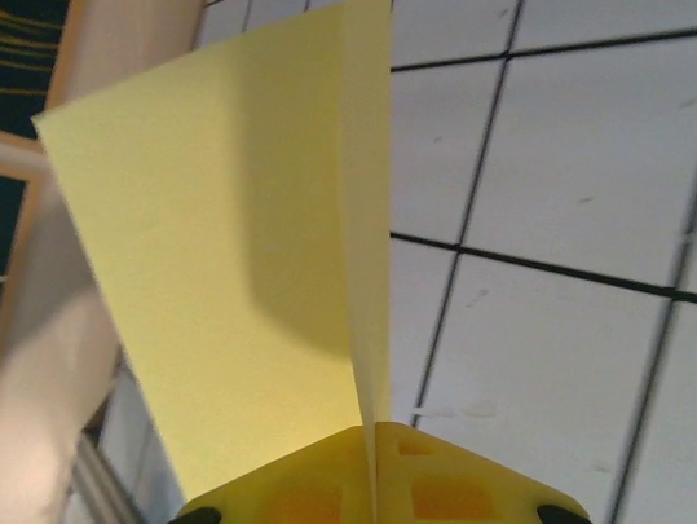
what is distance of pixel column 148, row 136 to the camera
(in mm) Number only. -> 100
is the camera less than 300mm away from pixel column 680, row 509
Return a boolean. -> True
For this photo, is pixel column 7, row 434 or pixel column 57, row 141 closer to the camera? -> pixel column 57, row 141
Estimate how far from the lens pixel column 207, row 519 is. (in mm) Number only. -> 62
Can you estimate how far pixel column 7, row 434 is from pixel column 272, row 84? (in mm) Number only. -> 641
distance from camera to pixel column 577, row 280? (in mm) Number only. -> 210
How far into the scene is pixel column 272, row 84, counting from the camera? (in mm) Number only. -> 97
